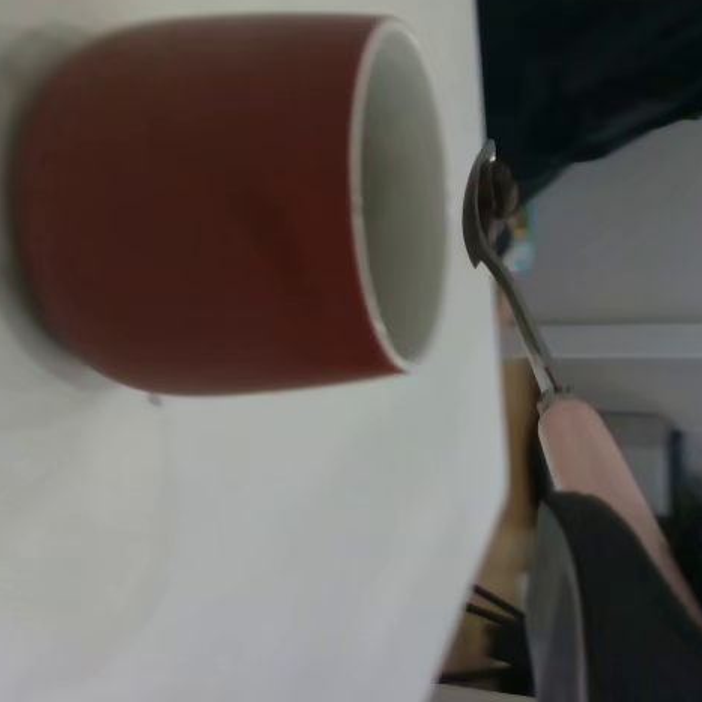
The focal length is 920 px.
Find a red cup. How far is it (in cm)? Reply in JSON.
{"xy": [199, 206], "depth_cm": 18.8}
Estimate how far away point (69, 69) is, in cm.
22.0
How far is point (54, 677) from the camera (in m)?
0.243
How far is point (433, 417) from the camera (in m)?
0.584
